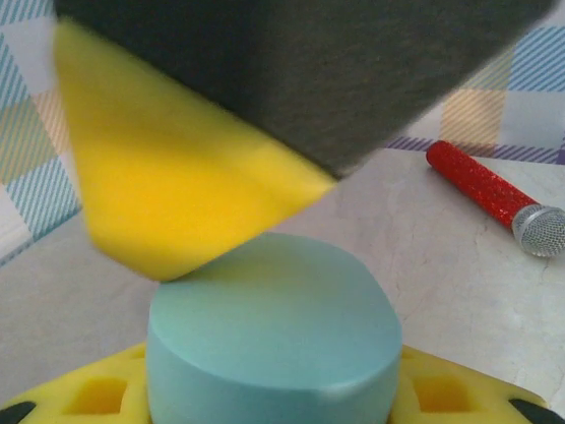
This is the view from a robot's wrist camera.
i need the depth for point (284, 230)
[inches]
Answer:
I'd estimate 20 inches.
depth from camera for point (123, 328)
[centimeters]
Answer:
Roughly 38 centimeters.
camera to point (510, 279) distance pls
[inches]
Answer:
That's 16 inches.
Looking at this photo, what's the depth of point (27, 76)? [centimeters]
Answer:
Point (27, 76) sits about 51 centimeters away.
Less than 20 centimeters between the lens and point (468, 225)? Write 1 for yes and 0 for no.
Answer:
0
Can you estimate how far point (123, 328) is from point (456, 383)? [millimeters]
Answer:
I'd say 376 millimeters.
